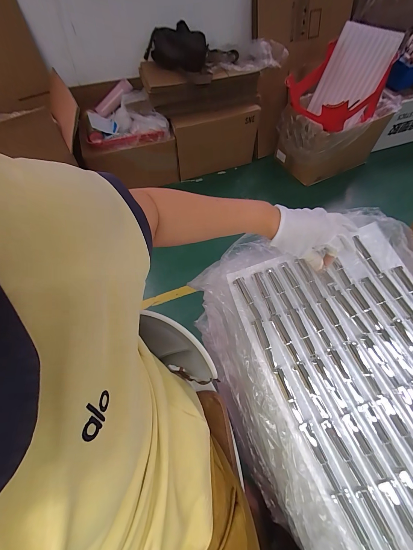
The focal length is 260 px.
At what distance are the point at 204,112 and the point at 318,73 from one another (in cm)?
65.1

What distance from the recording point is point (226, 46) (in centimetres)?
123.6

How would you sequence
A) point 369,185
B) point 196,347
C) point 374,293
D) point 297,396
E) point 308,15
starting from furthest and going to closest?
point 369,185, point 308,15, point 374,293, point 297,396, point 196,347

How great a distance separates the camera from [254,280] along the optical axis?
45.5cm

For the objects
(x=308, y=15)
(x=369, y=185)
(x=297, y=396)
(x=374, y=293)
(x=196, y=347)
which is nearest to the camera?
(x=196, y=347)

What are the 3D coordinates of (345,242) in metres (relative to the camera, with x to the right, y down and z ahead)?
(0.230, -0.054, 0.426)

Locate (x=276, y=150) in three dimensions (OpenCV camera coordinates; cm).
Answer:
(43.7, -78.0, 161.2)

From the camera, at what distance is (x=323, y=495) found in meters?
0.324

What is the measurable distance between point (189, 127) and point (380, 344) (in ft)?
4.331

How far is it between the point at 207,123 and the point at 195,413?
1382mm

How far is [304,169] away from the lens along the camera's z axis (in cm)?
146.9

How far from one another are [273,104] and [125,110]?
77.0 centimetres

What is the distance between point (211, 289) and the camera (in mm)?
428

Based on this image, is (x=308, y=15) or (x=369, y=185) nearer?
(x=308, y=15)

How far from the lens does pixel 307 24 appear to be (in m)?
1.318

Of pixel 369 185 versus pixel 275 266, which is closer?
pixel 275 266

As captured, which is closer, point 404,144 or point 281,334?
point 281,334

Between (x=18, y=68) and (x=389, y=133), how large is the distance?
2.010 meters

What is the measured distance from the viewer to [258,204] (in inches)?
15.69

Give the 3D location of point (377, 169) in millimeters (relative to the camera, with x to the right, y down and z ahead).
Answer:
(1116, -688, 1691)

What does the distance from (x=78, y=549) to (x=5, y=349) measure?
0.157 m

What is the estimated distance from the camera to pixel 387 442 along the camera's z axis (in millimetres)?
343

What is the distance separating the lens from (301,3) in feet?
3.944
